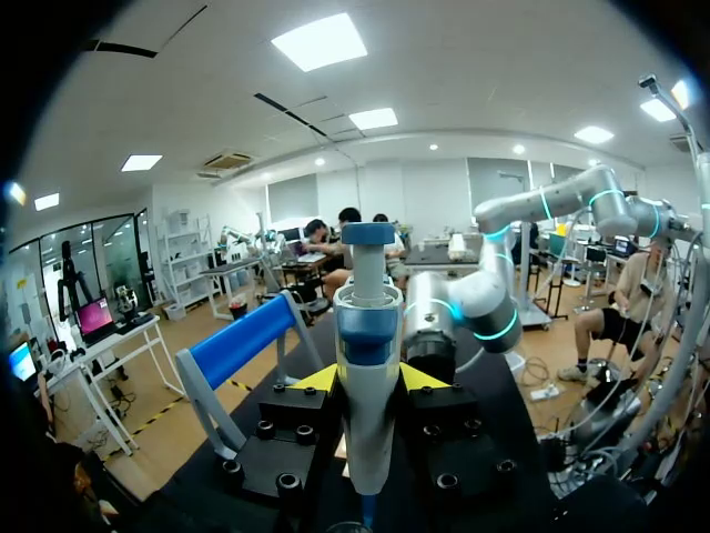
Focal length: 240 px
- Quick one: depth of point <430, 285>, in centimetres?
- 45cm
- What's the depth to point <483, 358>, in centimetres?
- 61cm
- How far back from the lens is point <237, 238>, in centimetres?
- 265cm
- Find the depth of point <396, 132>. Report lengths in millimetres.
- 3435mm
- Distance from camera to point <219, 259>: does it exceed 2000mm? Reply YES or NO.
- YES
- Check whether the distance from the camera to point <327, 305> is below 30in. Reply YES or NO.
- NO
